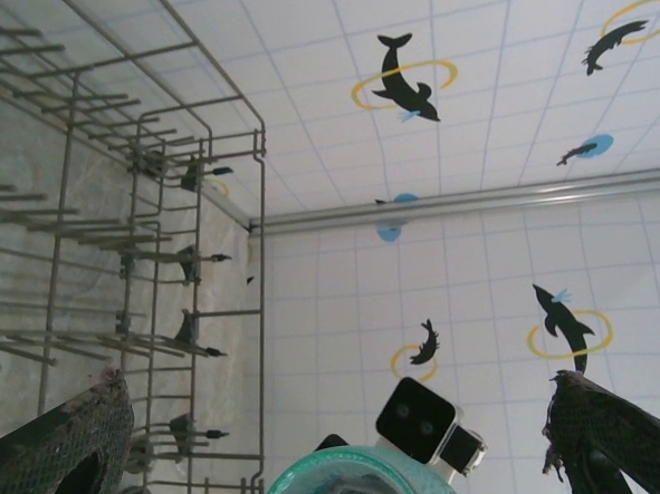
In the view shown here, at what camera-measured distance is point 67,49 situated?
0.448m

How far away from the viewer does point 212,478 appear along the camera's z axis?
0.640m

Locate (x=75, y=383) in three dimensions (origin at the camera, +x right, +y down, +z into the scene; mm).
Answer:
(-243, 130, 417)

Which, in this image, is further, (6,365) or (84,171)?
(84,171)

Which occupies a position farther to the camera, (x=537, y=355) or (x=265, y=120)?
(x=537, y=355)

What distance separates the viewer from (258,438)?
798 mm

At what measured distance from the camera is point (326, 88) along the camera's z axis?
533mm

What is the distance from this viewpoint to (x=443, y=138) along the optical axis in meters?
0.646

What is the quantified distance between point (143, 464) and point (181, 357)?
0.148 meters

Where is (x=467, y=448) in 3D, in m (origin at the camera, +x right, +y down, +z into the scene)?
(0.083, 0.122, 0.260)

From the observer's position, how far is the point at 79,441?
7.6 cm

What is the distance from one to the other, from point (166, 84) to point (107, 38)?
90 mm

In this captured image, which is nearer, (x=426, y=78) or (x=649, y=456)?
(x=649, y=456)

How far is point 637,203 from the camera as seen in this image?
2.499 ft

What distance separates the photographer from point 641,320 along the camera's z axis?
0.712 meters

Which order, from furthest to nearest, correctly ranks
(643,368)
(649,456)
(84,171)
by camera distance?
1. (643,368)
2. (84,171)
3. (649,456)

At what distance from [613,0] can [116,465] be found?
545 millimetres

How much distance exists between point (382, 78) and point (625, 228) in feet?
1.781

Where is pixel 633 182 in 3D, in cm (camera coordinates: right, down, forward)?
(53.2, -11.3, 75.1)

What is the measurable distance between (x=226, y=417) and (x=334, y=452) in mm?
622

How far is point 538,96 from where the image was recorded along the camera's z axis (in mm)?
556

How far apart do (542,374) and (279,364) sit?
467 millimetres

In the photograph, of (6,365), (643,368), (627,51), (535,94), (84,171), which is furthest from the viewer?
(643,368)
